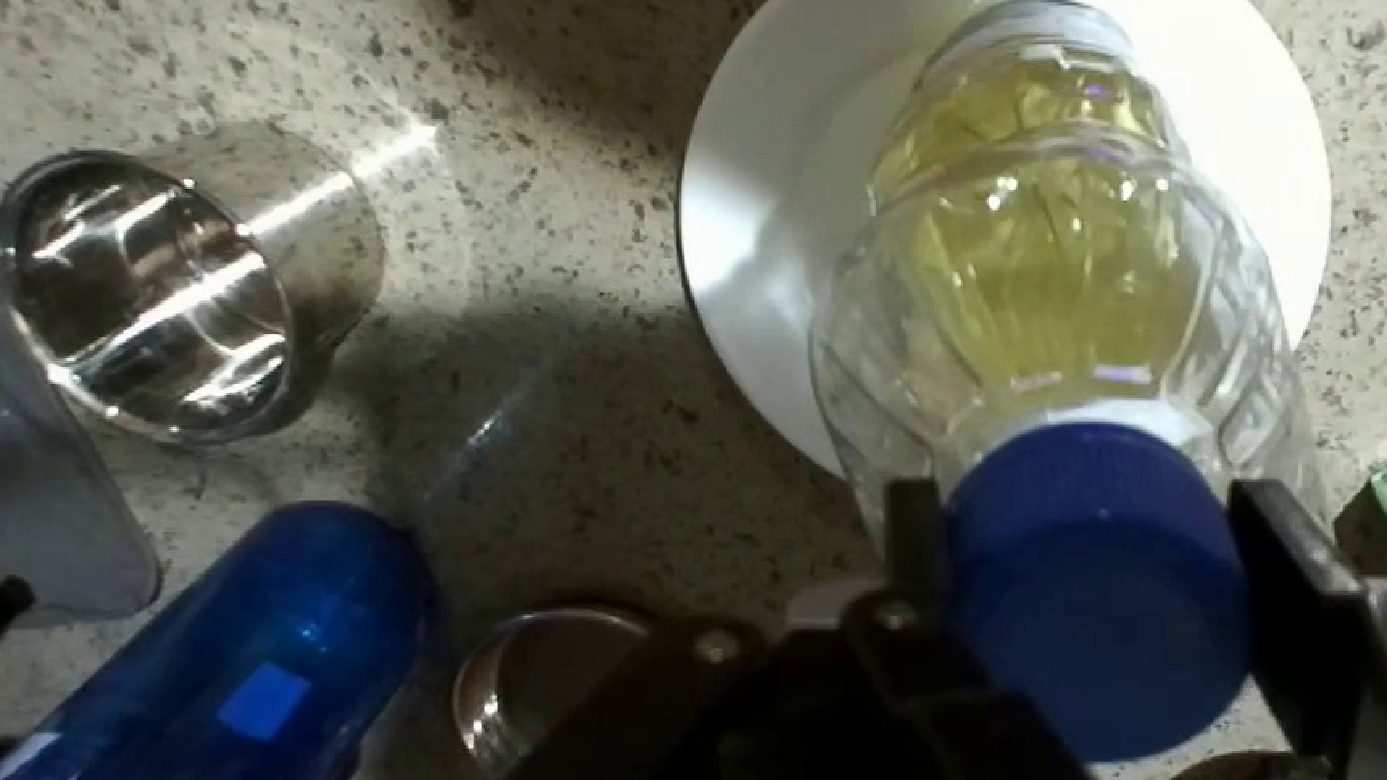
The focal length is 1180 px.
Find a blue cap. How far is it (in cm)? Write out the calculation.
Position in the image: (1095, 585)
Edges: (994, 453), (1215, 718)
Span in the image = sqrt((1215 - 994)^2 + (718 - 453)^2) = 345 px
Actual span ≈ 4.5 cm
Depth = focal length * actual span / span in the image = 1180 * 4.5 / 345 = 15.4 cm
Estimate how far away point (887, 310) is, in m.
0.207
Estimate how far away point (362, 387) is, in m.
0.496
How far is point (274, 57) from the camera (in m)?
0.435
